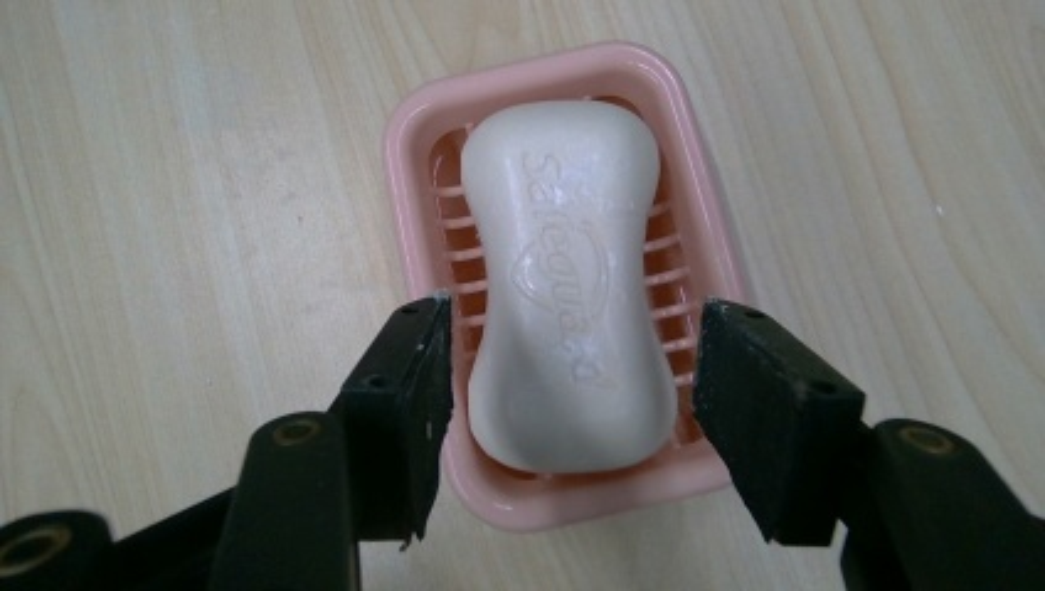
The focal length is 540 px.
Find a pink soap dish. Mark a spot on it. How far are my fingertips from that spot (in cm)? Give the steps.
Where the fingertips would meet: at (564, 326), depth ~ 11.2 cm
Pink soap dish: at (614, 72), depth ~ 14.6 cm
Forward = object depth - fingertip depth = 14.6 - 11.2 = 3.4 cm
Right of the fingertips ~ 1.7 cm
Down from the fingertips ~ -6.7 cm
Straight-line distance = sqrt(forward**2 + right**2 + down**2) = sqrt(3.4**2 + 1.7**2 + (-6.7)**2) = 7.7 cm
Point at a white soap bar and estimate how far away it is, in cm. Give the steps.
Pixel: (570, 385)
Edges: (562, 101), (573, 471)
Size in the image = sqrt((573 - 562)**2 + (471 - 101)**2) = 370 px
Actual size ~ 8.8 cm
Depth = focal length * actual size / size in the image = 540 * 8.8 / 370 = 12.8 cm
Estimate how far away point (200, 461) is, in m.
0.17
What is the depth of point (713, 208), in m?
0.14
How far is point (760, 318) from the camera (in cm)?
8.7
